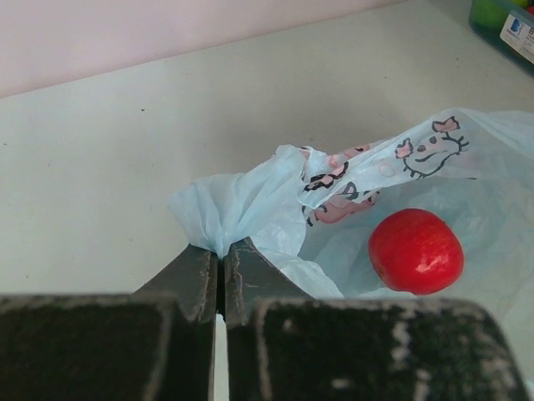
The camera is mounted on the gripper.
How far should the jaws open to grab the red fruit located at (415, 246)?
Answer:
7.3 centimeters.
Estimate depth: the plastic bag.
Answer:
31.6 centimeters.
